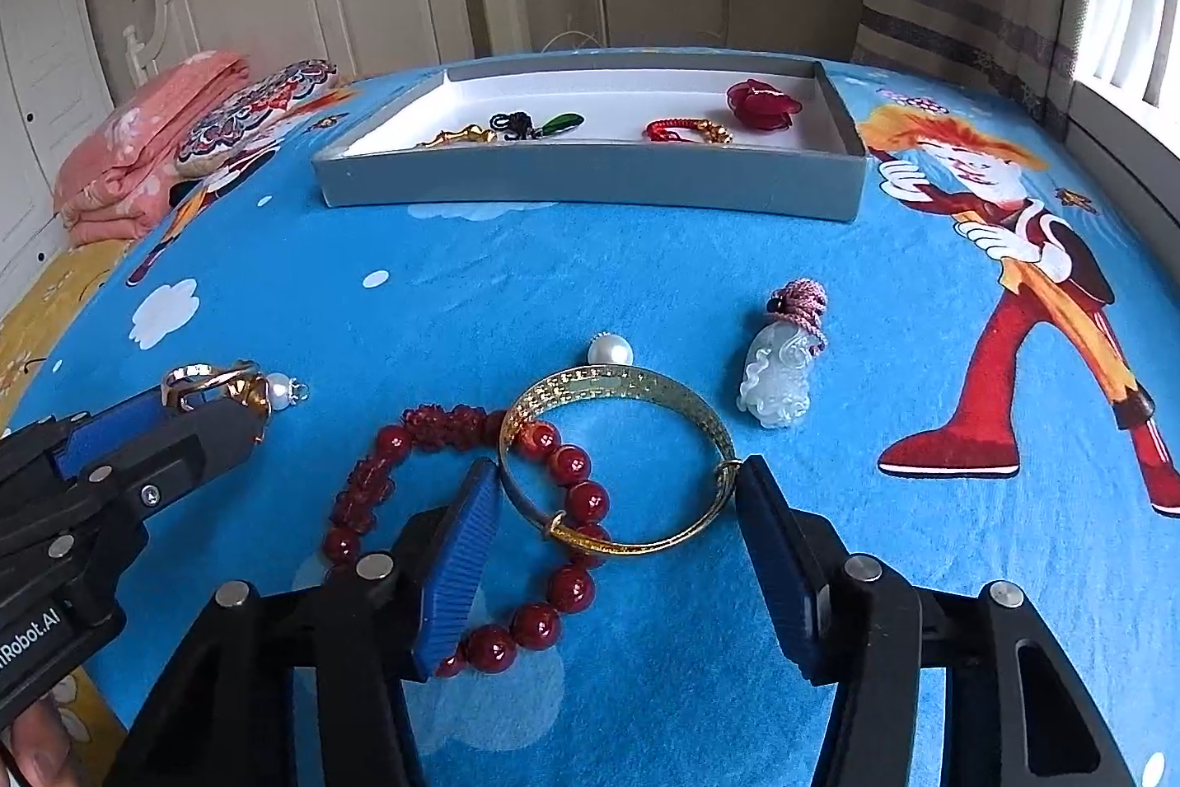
- farther object (the jade pendant near x=784, y=361 | the patterned cushion): the patterned cushion
- spatial distance the loose pearl pendant near x=283, y=390 to the grey tray near x=591, y=180: 6.2 inches
- the jade pendant near x=784, y=361 breadth: 0.8 inches
- distance camera to the grey tray: 8.8 inches
